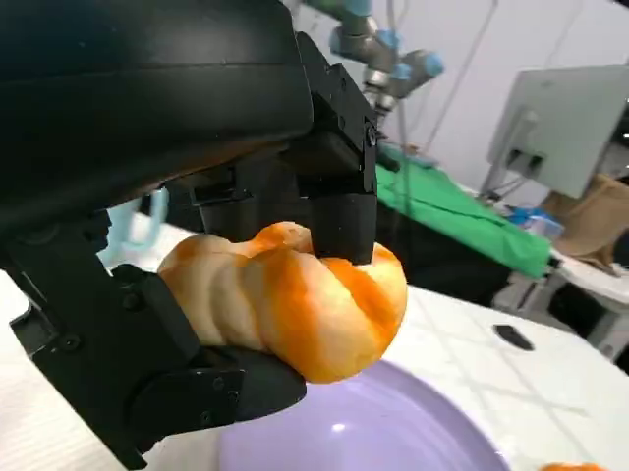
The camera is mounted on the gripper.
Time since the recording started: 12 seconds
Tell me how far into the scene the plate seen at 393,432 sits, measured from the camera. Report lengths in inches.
11.3 in
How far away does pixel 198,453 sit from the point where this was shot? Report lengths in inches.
8.7 in
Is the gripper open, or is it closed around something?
Closed around an object
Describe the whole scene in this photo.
A black gripper holds a puffy orange and cream item above a round purple dish on a white table. In the blurry background there is another robot arm, a green cloth and a grey panel like the back of a monitor. A small dark object also lies on the table.
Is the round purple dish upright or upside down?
Upright
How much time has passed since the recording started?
12 seconds have passed since the recording started.
